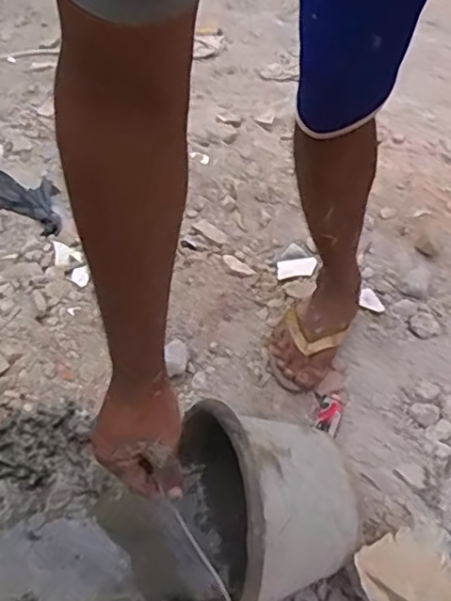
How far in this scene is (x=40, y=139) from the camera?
1.269 metres

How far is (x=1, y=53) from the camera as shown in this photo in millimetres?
1516

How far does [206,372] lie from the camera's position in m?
0.932

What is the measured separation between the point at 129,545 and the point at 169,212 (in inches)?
19.36

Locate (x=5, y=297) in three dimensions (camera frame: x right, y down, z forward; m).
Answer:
(-0.374, -0.005, 1.003)

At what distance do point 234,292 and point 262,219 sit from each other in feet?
0.747

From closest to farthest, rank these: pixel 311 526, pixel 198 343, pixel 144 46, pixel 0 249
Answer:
pixel 144 46 → pixel 311 526 → pixel 198 343 → pixel 0 249

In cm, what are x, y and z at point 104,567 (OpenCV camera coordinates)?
(-15.1, 33.1, 76.4)

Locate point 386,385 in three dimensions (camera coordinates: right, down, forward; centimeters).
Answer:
(24.3, 12.7, 93.5)

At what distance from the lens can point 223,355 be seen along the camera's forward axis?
0.955 metres

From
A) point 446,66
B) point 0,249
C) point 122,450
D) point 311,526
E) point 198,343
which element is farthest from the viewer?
point 446,66

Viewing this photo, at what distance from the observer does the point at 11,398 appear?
0.894 m

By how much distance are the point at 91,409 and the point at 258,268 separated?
0.395m

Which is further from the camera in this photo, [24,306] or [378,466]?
[24,306]

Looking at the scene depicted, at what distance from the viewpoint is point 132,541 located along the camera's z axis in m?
0.757

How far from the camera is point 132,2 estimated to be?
26.7cm

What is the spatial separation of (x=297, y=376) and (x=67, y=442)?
0.348 m

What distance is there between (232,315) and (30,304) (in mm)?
339

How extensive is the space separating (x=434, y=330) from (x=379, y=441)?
26.0 centimetres

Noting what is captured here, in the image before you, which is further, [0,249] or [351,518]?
[0,249]

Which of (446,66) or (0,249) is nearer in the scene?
(0,249)

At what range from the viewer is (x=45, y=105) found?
139.7 centimetres

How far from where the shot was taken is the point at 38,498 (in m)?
0.810
